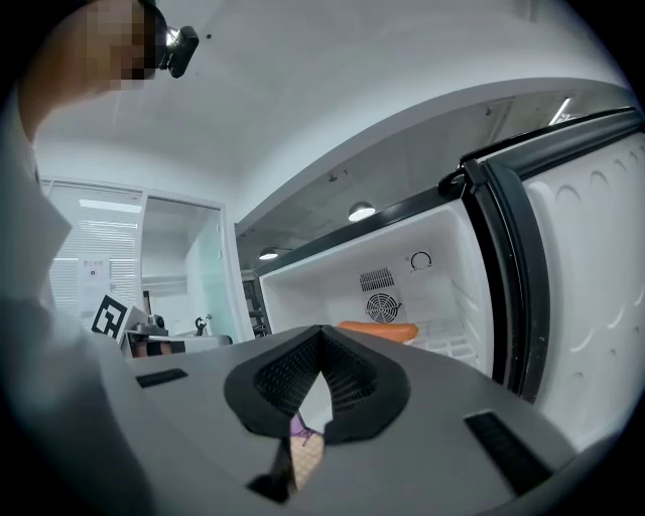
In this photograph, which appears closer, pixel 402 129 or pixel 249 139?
pixel 402 129

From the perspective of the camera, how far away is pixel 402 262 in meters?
0.318

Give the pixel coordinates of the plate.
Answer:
(378,330)

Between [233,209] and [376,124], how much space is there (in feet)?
5.547

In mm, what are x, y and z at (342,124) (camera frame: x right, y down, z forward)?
(153, -966, 924)

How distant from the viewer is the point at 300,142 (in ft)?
3.741

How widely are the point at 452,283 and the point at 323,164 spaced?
1178 millimetres

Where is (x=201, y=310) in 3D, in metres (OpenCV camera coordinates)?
(-1.761, 0.826, 1.813)

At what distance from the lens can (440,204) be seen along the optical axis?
131mm

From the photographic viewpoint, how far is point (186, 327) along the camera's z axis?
1.681 m

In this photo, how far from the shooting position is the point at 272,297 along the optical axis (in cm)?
30.0

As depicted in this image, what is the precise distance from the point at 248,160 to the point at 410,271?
208.5cm

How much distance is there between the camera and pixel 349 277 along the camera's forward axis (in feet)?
1.285

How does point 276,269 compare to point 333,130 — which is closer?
point 276,269

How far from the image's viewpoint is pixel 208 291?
1661mm

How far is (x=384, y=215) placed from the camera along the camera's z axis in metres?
0.164

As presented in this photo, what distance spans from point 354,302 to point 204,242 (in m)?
2.144

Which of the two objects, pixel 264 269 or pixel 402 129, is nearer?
pixel 264 269
